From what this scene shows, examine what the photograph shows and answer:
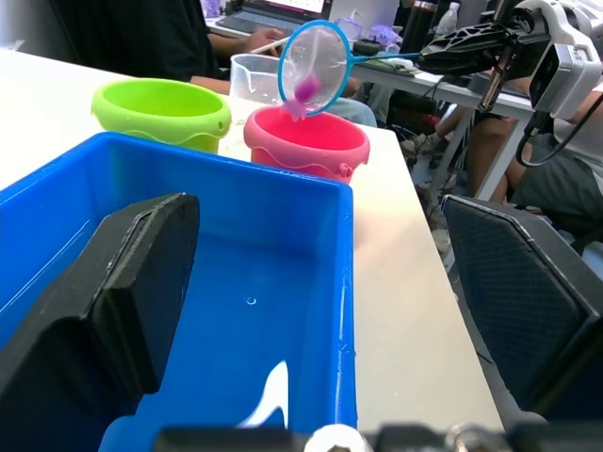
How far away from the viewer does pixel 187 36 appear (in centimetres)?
86.0

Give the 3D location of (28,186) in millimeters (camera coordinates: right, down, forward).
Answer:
(-146, -20, 198)

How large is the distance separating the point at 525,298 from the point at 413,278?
0.870 feet

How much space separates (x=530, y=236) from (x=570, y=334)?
1.8cm

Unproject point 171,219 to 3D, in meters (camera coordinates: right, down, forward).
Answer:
(-0.026, -0.001, 0.075)

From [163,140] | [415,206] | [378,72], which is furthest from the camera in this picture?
[378,72]

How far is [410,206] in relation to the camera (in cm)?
40.7

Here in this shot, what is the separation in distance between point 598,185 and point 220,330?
138.7cm

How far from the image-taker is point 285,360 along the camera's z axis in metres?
0.208

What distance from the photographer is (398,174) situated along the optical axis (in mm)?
452

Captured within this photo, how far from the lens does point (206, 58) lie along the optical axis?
0.930 meters

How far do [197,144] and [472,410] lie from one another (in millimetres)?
267

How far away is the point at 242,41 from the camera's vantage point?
39.21 inches

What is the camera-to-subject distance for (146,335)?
0.206ft

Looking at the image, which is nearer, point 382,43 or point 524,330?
point 524,330

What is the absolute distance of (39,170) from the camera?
212mm

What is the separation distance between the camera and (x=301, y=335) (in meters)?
0.226

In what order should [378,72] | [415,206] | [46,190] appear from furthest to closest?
1. [378,72]
2. [415,206]
3. [46,190]

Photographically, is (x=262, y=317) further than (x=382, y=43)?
No

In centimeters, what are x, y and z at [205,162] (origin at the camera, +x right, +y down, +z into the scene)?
(-6.8, -4.5, 26.9)

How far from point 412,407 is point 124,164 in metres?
0.255

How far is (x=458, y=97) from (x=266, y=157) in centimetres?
92.9

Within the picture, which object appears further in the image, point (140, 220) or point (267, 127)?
point (267, 127)
